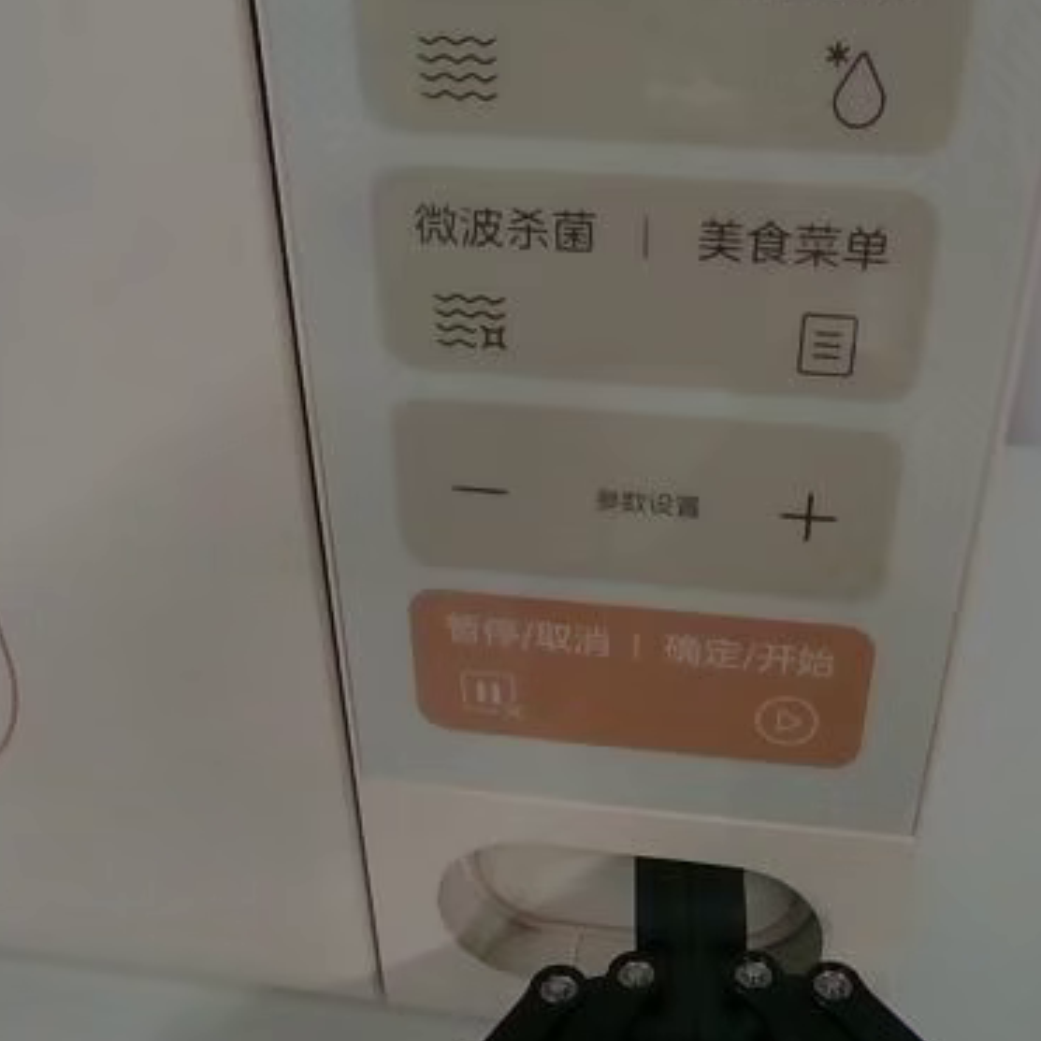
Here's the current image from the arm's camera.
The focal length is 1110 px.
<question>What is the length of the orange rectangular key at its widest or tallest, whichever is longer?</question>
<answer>Maybe 59 millimeters.</answer>
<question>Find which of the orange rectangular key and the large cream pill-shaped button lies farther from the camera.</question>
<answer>The large cream pill-shaped button, I'd say.</answer>
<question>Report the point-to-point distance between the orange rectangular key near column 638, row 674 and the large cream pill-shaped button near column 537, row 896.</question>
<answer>Looks like 51 millimeters.</answer>
